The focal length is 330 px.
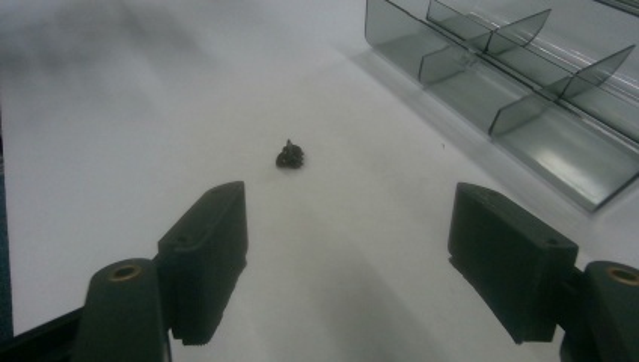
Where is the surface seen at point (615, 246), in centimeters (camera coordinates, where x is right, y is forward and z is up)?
(13.6, 14.9, -3.0)

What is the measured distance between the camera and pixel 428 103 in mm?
215

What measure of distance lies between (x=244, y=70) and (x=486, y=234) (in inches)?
8.32

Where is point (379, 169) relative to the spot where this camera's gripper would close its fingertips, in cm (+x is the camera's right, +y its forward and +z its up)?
(2.4, 6.9, 1.3)

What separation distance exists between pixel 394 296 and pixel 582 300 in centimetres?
8.4

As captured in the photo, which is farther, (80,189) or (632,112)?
(632,112)

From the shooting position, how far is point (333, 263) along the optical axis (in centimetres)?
14.8

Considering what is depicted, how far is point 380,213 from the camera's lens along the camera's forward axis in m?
0.16

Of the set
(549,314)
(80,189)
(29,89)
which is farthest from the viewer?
(29,89)

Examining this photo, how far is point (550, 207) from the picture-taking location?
0.16 meters

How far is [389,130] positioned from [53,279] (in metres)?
0.19

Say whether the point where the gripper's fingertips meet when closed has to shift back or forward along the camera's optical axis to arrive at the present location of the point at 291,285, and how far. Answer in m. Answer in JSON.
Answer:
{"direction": "forward", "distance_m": 0.030}

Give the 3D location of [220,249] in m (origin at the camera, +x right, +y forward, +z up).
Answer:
(-0.022, 0.074, -0.016)

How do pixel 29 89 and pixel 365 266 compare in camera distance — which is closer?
pixel 365 266

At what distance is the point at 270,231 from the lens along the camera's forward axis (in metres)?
0.16

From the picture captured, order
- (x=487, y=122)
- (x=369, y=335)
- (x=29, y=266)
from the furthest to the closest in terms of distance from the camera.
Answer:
1. (x=487, y=122)
2. (x=29, y=266)
3. (x=369, y=335)

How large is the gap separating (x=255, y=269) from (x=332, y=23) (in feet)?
0.74

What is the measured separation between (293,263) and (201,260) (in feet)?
0.29

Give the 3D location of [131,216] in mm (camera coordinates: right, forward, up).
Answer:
(-95, 165, -18)

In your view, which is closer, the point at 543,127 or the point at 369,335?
the point at 369,335

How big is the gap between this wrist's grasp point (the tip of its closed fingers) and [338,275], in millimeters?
48

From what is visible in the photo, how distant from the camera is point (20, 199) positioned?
17.3 cm

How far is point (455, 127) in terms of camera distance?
200 mm

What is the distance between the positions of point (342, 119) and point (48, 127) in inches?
7.36

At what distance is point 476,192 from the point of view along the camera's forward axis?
8.7 cm

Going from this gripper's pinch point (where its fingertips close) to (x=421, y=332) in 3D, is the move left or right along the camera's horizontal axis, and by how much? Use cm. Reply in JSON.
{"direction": "right", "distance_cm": 3.2}

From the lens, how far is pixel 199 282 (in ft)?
0.21
